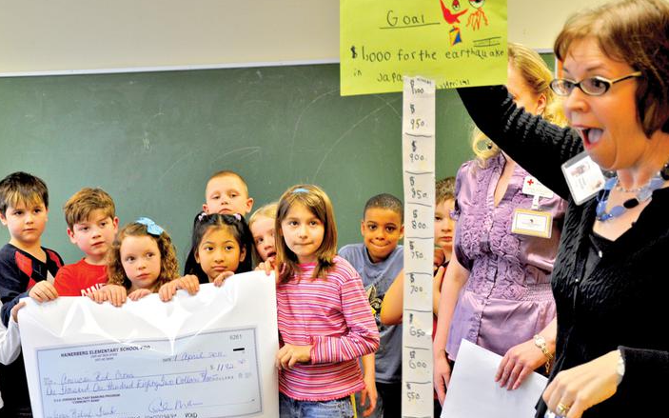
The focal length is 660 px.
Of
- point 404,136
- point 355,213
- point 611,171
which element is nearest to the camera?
point 611,171

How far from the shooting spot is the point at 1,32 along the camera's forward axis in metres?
4.51

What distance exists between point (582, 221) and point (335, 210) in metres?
2.74

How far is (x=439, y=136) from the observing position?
3.73 meters

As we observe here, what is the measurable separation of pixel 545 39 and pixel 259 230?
2.12 metres

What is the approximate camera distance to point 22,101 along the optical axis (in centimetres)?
427

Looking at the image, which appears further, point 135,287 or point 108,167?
point 108,167

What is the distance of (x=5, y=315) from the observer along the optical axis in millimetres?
2469

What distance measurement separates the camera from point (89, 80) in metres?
4.21

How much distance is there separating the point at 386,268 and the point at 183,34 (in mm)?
2349

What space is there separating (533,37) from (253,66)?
1.63m

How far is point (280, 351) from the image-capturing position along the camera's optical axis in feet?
7.13

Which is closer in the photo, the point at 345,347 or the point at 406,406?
the point at 406,406

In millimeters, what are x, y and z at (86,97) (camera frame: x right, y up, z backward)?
(-1579, 708, -4209)

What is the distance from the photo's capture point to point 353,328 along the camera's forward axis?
2.18m

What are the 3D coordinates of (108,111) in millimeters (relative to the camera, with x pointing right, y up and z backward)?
(-1427, 611, -4170)

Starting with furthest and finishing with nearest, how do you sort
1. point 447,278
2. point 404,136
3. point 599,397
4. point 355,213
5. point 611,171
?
1. point 355,213
2. point 447,278
3. point 404,136
4. point 611,171
5. point 599,397

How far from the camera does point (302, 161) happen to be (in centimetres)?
394

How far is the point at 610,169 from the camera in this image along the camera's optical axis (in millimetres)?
1088

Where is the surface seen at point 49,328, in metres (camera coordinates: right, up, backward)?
(-0.97, -0.41, -2.24)

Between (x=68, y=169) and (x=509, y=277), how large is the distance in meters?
3.26

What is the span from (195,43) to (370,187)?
1475mm

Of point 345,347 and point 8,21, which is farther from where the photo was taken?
point 8,21
